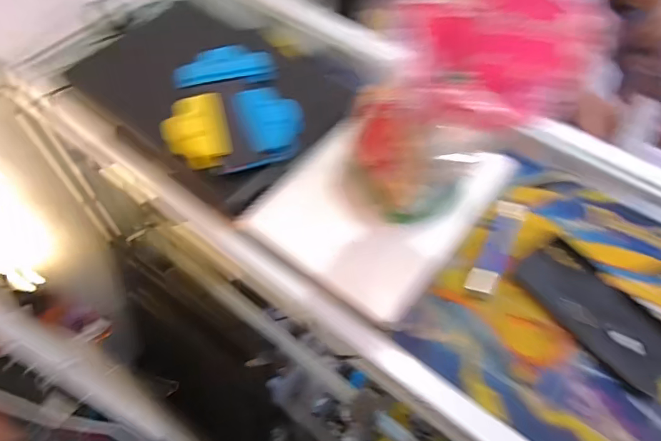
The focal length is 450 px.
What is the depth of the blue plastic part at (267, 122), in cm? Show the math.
Opposite edges: (269, 87), (269, 159)
Physical size ≈ 8.5 cm
Size in pixels = 159 − 87 = 72 px
Distance from the camera = focal length × physical size / size in pixels = 450 × 8.5 / 72 = 53.1 cm
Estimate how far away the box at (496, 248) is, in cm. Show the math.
Opposite edges: (517, 202), (477, 295)
Physical size ≈ 10.7 cm
Size in pixels = √((517 − 477)² + (295 − 202)²) = 101 px
Distance from the camera = focal length × physical size / size in pixels = 450 × 10.7 / 101 = 47.7 cm
